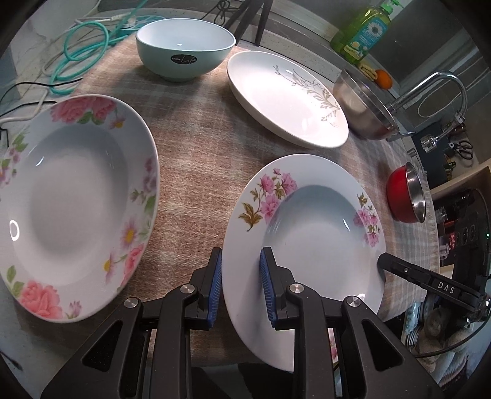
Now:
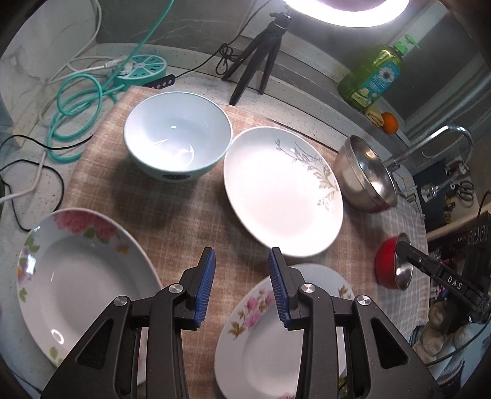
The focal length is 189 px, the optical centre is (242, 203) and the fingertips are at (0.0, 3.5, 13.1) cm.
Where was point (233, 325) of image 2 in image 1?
[246, 208]
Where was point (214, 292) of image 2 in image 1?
[218, 182]
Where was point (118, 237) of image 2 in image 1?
[116, 112]
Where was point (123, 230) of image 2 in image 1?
[123, 103]
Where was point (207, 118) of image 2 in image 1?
[211, 36]
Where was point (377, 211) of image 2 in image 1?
[383, 136]
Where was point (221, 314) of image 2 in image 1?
[227, 210]
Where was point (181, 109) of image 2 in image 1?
[187, 31]
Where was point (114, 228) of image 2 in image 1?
[113, 104]
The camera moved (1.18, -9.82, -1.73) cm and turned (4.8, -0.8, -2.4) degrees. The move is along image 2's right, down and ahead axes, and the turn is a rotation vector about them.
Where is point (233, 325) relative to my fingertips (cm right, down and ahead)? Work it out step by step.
Same point in image 1: (246, 208)
Lens distortion: too large to triangulate
Depth ≈ 14.8 cm
Right of the camera ≈ -0.8 cm
Down from the camera ≈ 11.2 cm
Offset = (right, down, depth) - fingertips = (-0.8, 11.2, 14.8) - (0.0, 3.5, 13.1) = (-0.8, 7.7, 1.7) cm
Between the fingers? no
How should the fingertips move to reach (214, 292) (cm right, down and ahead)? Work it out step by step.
Same point in image 1: (218, 182)
Lens distortion: too large to triangulate
Depth ≈ 17.9 cm
Right of the camera ≈ -2.9 cm
Down from the camera ≈ 9.2 cm
Offset = (right, down, depth) - fingertips = (-2.9, 9.2, 17.9) - (0.0, 3.5, 13.1) = (-2.9, 5.7, 4.8) cm
Between the fingers? no
